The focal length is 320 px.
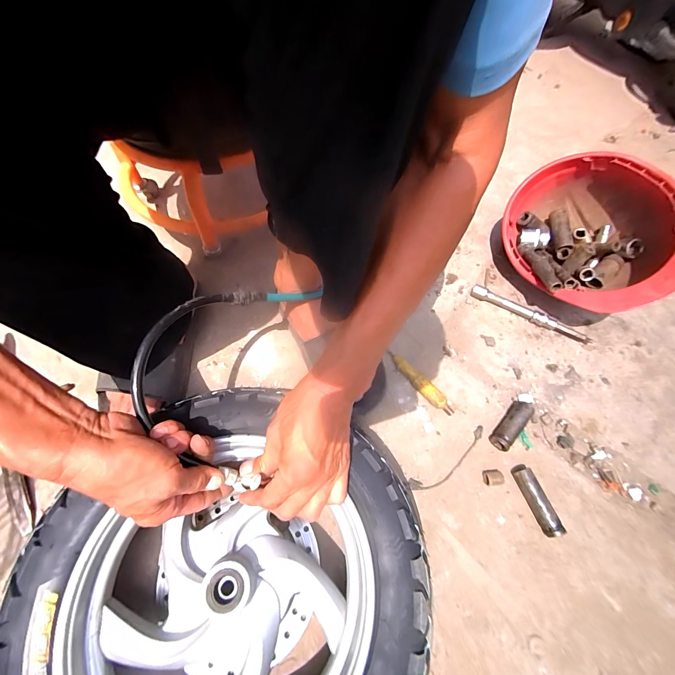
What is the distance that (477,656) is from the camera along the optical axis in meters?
0.345

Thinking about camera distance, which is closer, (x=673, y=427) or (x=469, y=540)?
(x=469, y=540)

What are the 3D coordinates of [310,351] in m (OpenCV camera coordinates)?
(-0.039, 0.021, 0.461)

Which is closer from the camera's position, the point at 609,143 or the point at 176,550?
the point at 176,550

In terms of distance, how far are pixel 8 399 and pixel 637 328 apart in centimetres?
84.5

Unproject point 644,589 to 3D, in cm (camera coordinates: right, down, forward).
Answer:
(36.4, 29.9, 38.0)

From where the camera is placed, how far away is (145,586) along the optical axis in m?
0.349

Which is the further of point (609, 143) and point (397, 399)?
point (609, 143)

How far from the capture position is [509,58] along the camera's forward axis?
0.205m

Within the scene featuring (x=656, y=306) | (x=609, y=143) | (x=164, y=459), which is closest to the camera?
(x=164, y=459)

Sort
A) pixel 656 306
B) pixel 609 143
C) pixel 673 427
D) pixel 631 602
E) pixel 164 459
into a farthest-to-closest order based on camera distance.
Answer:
pixel 609 143 > pixel 656 306 > pixel 673 427 > pixel 631 602 > pixel 164 459

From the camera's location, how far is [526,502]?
1.371 ft

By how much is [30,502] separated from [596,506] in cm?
71.0

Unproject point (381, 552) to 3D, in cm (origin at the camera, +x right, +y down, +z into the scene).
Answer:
(4.4, 21.5, 31.9)

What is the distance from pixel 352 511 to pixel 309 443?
4.16 inches

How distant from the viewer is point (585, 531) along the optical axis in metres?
0.409

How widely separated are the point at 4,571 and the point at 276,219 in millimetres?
488

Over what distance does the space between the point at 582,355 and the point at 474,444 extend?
260 millimetres

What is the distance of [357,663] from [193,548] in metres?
0.183

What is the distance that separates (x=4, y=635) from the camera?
0.865ft

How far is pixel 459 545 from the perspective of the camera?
1.294ft

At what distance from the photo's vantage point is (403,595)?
30.4 cm

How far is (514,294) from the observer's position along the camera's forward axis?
0.600 m
